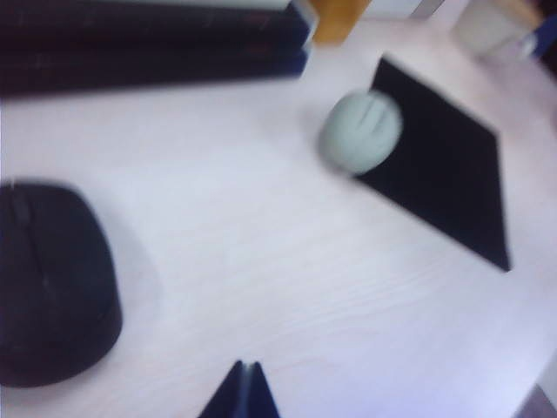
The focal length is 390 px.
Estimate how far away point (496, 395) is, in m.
0.284
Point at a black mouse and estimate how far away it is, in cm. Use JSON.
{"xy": [61, 313], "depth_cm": 16.1}
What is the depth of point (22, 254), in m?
0.166
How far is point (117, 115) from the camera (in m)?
0.263
